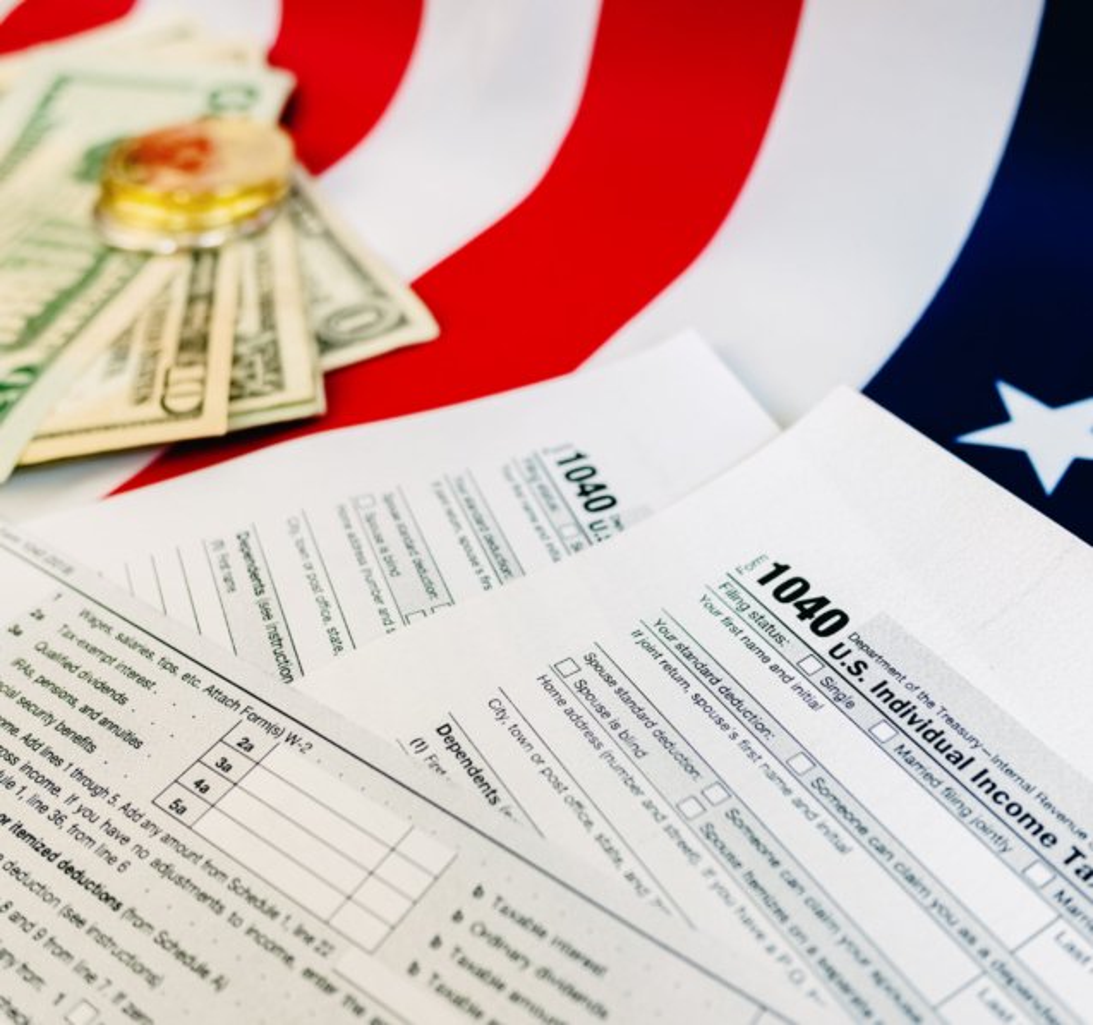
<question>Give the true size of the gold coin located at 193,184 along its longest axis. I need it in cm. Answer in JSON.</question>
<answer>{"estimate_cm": 4.0}</answer>
